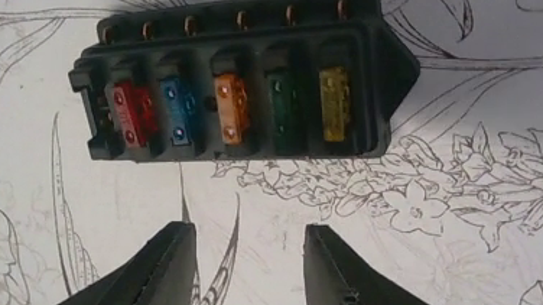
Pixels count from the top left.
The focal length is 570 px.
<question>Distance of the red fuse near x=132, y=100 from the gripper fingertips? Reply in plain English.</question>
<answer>Close to 2.1 in.</answer>
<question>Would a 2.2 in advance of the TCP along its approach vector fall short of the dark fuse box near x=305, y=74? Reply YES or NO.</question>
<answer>NO.</answer>
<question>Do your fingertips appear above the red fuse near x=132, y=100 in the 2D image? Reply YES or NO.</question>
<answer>NO.</answer>
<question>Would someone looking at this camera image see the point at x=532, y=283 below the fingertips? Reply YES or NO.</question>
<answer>YES.</answer>
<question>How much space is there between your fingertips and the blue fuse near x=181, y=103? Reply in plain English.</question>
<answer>1.7 in, roughly.</answer>
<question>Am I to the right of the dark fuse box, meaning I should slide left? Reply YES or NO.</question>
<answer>NO.</answer>
